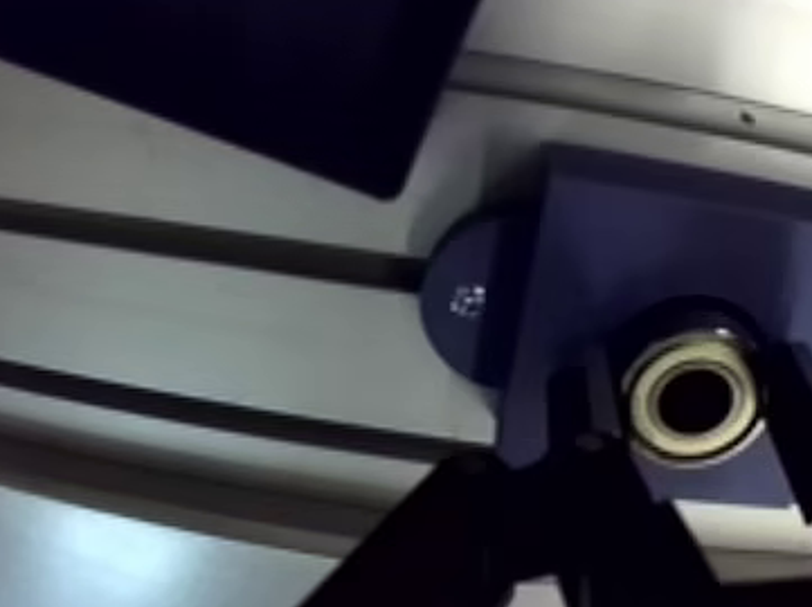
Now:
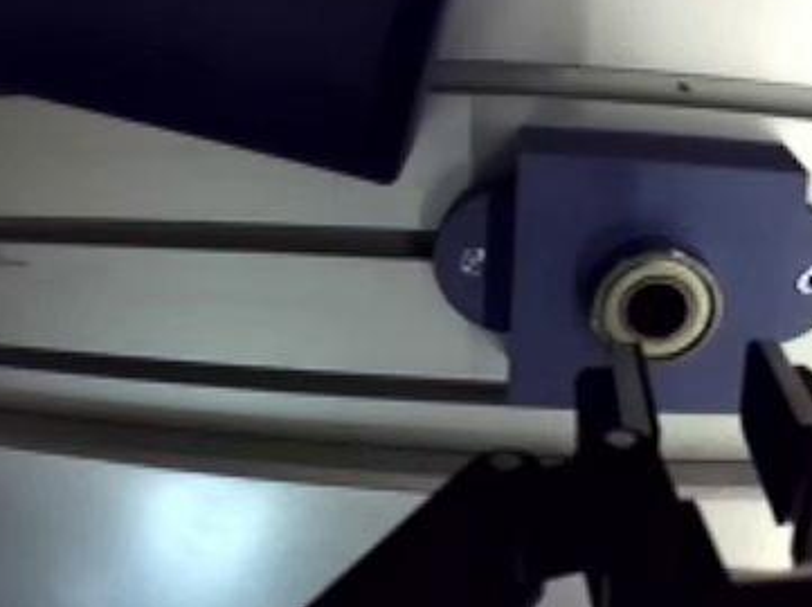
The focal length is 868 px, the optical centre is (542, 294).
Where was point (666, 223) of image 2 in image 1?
[712, 280]
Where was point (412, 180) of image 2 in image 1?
[410, 197]
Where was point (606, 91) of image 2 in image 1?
[654, 111]
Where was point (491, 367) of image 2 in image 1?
[475, 427]
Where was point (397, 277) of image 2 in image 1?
[373, 310]
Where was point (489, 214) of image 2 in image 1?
[496, 246]
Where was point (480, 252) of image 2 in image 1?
[478, 291]
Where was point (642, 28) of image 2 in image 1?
[707, 40]
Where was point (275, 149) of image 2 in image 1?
[243, 137]
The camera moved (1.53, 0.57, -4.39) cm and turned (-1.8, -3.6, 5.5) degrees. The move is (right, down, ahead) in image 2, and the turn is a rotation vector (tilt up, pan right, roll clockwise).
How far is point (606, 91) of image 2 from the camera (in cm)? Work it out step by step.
Same point in image 1: (654, 111)
Lens distortion: small
Without the rotation = (654, 111) rotated by (1.8, 3.6, -5.5) degrees = (691, 68)
Parallax in x = 691 - 606 = 85 px
Pixels from centre = 691 - 542 = 149 px
Depth = (focal length * move right - pixels from centre * move ahead) / parallax = (868 * 1.53 - 149 * (-4.39)) / 85 = (1328.04 - (-654.11)) / 85 = 1982.15 / 85 = 23.3 cm
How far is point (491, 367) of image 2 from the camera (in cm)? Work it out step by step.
Same point in image 1: (475, 427)
Lens distortion: small
Without the rotation = (475, 427) rotated by (1.8, 3.6, -5.5) degrees = (541, 402)
Parallax in x = 541 - 491 = 50 px
Pixels from centre = 541 - 542 = -1 px
Depth = (focal length * move right - pixels from centre * move ahead) / parallax = (868 * 1.53 - (-1) * (-4.39)) / 50 = (1328.04 - 4.39) / 50 = 1323.65 / 50 = 26.5 cm
